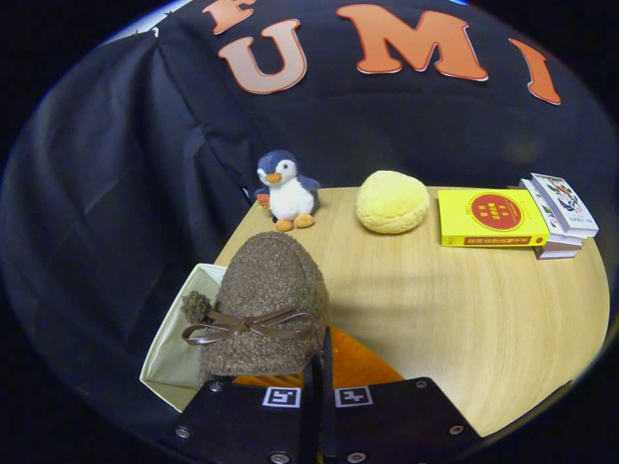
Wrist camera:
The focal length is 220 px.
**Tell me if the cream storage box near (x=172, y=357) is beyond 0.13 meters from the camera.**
Yes.

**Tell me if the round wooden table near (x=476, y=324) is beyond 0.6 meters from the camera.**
No.

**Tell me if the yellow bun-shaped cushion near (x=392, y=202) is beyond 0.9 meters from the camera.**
No.

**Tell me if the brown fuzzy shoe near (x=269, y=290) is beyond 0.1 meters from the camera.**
Yes.

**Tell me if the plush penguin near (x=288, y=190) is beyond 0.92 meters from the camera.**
No.

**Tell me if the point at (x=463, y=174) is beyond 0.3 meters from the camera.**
Yes.

